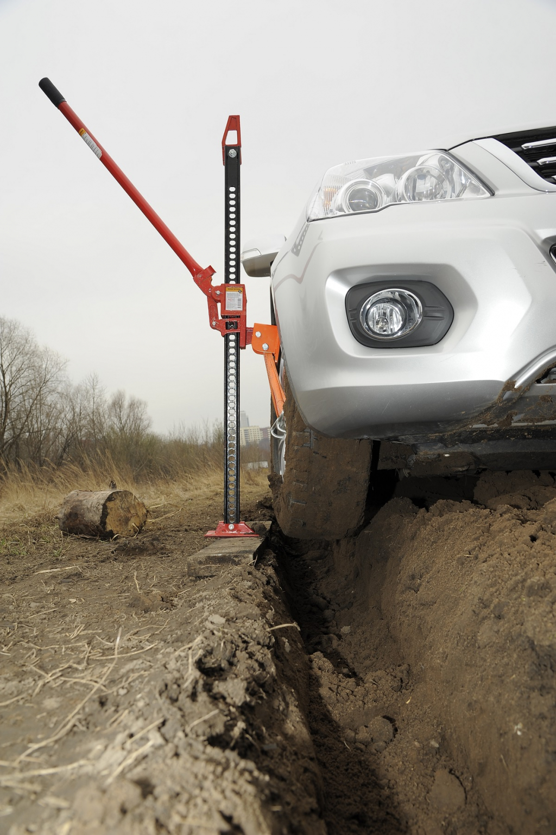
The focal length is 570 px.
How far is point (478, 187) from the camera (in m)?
0.879
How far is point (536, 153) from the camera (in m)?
0.902
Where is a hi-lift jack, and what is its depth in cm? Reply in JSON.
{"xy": [212, 292], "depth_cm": 172.1}
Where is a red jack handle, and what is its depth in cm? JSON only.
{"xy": [128, 187], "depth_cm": 170.4}
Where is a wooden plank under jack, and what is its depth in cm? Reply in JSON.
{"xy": [227, 553], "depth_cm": 134.3}
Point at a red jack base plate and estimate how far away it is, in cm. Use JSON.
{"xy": [232, 530], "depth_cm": 164.8}
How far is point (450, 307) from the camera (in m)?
0.860
